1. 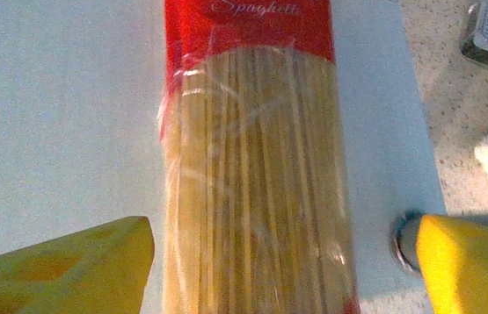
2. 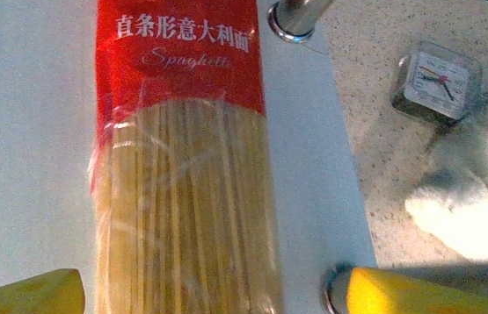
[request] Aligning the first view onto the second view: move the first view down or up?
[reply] down
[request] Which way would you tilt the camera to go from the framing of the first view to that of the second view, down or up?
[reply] up
